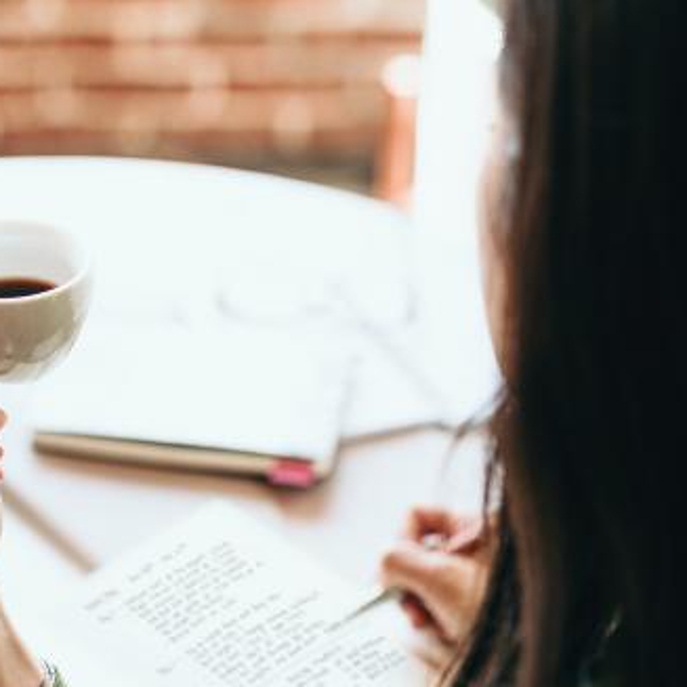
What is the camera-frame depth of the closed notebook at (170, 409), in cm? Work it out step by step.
Edge pixels: (36, 387), (342, 431)
Real size across the view: about 26.5 cm
Size in the image = sqrt((342 - 36)^2 + (431 - 387)^2) = 309 px
Focal length: about 1420 px
Distance = focal length * real size / size in the image = 1420 * 26.5 / 309 = 121.8 cm
